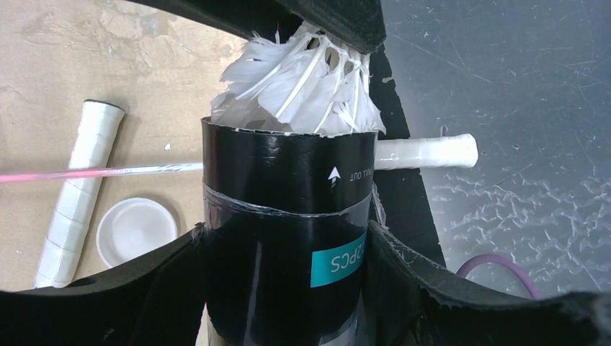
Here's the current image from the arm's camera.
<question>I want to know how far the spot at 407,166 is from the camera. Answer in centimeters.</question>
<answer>27.1</answer>
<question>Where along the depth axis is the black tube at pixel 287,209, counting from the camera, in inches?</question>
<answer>3.7</answer>
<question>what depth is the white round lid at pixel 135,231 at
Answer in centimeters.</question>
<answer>26.9</answer>
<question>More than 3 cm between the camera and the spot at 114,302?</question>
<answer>Yep.</answer>
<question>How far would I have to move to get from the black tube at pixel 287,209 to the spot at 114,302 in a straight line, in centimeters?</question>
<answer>4.8</answer>
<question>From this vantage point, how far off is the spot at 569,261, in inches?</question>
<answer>11.3</answer>
